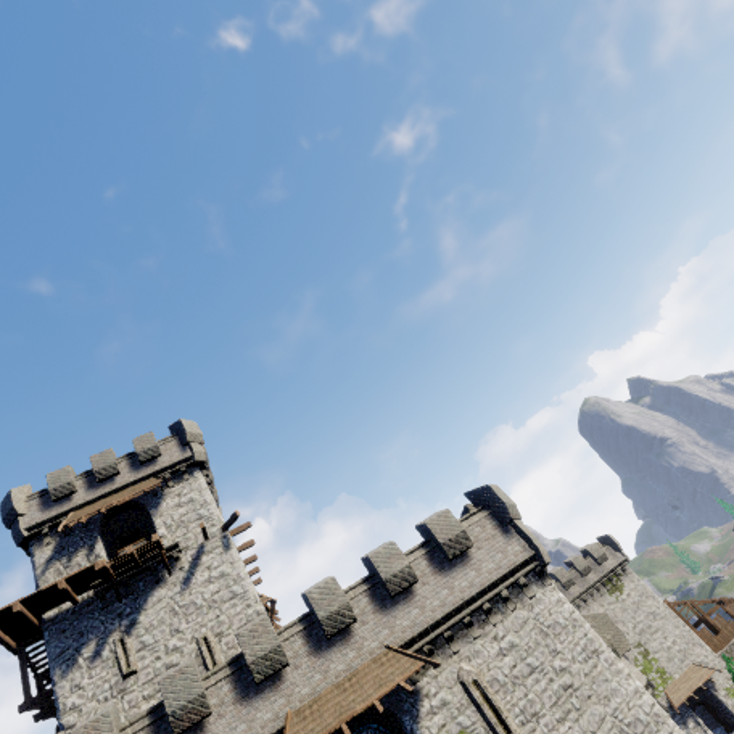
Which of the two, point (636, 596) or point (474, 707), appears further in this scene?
point (636, 596)

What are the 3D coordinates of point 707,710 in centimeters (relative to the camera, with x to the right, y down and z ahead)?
(2998, 3097, 5113)

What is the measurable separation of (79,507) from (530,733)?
24.5 metres

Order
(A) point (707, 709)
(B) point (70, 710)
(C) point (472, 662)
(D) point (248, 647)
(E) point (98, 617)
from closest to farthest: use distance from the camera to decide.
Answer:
(D) point (248, 647) → (C) point (472, 662) → (B) point (70, 710) → (E) point (98, 617) → (A) point (707, 709)

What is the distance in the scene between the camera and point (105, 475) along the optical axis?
29.7 metres

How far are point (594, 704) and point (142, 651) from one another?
19.5 metres

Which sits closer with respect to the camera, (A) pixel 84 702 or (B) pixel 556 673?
(B) pixel 556 673

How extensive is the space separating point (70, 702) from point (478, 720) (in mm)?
17807

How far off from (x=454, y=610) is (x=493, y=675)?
2.43m

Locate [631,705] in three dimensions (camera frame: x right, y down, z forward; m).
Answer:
(9.37, 12.33, 20.36)

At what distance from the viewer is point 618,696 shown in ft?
67.3

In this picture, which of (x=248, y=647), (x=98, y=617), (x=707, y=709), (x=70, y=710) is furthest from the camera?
(x=707, y=709)

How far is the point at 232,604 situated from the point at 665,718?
18.6 m

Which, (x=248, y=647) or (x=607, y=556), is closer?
(x=248, y=647)

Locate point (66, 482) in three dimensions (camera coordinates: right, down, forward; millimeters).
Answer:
(-17758, 6914, 28997)

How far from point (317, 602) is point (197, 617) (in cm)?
890

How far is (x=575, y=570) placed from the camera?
56.9 metres

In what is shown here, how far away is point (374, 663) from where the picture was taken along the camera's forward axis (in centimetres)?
1985

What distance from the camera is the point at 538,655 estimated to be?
2115 centimetres

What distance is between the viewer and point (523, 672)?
2072 centimetres

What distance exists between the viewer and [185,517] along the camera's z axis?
96.1ft

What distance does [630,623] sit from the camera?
5437 centimetres

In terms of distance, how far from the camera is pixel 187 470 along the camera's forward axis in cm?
3134
